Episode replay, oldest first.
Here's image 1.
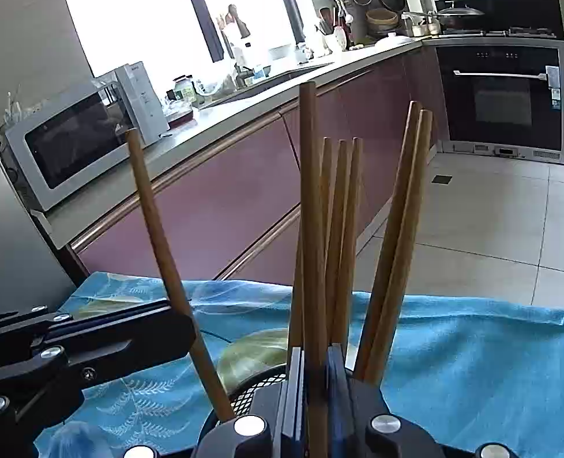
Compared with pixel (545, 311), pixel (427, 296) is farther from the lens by 0.060 meters.
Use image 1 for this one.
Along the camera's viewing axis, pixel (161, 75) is 1.465 meters out.
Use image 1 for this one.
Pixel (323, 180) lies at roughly 0.147 meters from the camera.
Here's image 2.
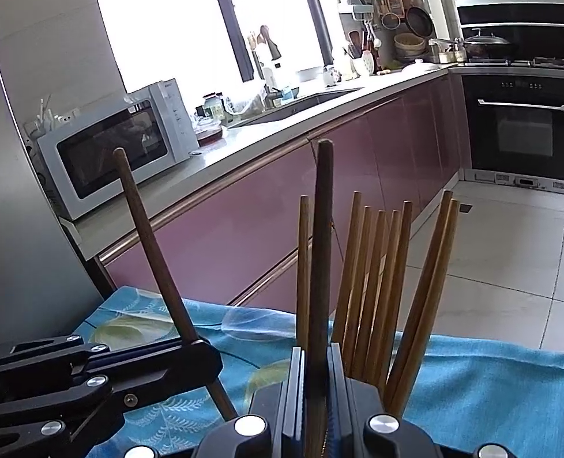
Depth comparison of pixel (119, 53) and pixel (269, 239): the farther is pixel (119, 53).
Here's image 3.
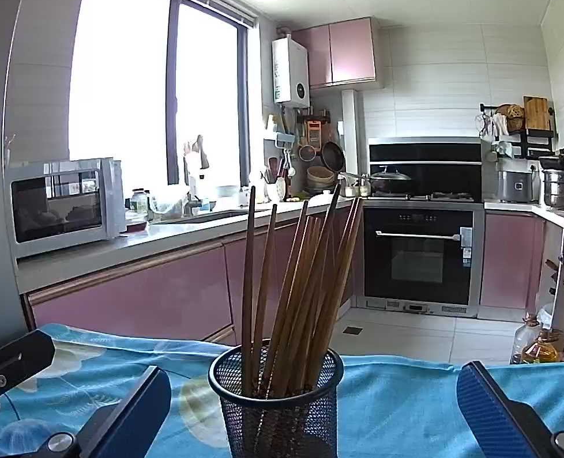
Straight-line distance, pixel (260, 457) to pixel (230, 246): 1.107 meters.
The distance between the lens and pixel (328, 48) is 2.668 meters.
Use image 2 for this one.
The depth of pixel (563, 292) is 1.095 meters.
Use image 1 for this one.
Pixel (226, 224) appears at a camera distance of 0.964 meters.
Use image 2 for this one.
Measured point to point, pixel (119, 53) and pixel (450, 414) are 1.580 meters apart.
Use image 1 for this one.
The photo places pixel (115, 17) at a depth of 1.221 meters.
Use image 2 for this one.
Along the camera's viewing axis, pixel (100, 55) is 1.108 meters out.
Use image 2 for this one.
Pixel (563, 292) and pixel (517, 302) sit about 0.227 meters from each other.
